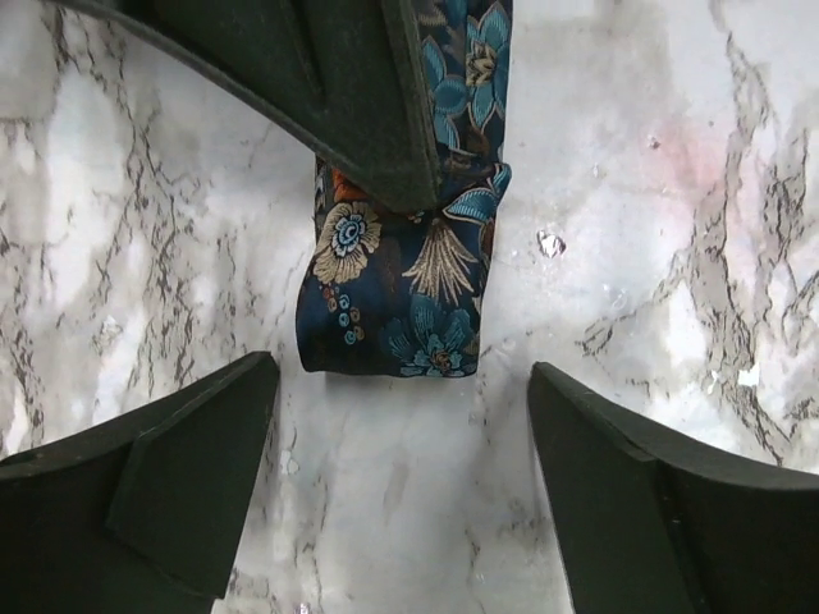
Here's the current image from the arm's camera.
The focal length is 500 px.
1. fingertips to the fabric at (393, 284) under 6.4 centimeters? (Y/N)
Y.
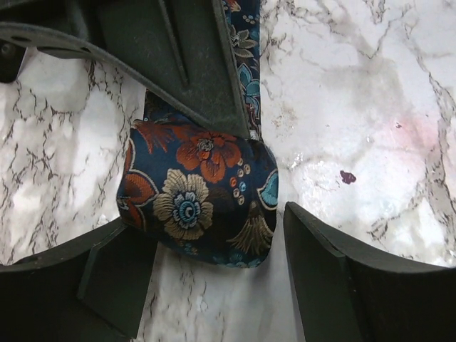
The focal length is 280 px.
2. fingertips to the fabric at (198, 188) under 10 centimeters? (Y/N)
Y.
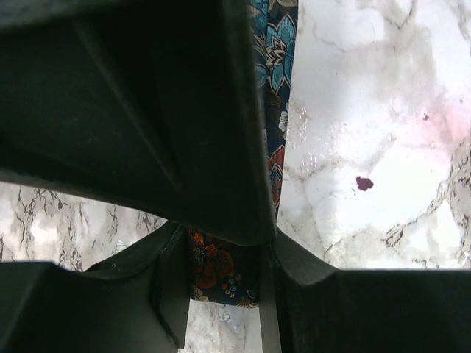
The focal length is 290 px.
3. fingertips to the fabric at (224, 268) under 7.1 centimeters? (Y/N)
Y.
